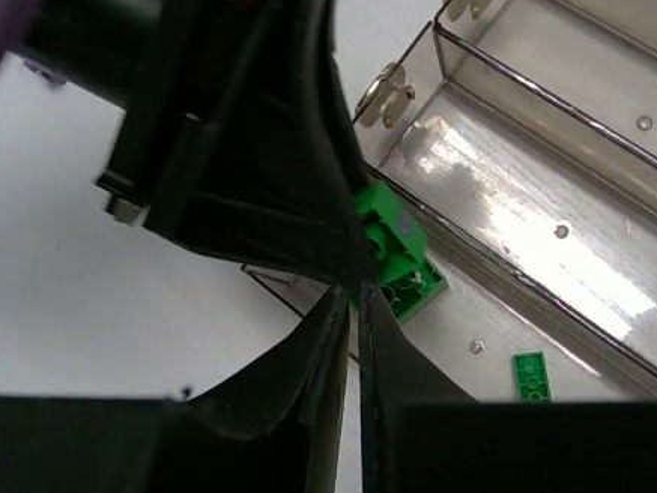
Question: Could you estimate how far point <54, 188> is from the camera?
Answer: 42.0 centimetres

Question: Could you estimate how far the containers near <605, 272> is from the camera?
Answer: 30.7 centimetres

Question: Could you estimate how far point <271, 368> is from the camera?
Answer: 9.5 centimetres

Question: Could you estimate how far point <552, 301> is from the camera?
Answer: 30.9 centimetres

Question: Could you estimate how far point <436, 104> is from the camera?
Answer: 35.2 centimetres

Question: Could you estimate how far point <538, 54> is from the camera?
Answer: 33.9 centimetres

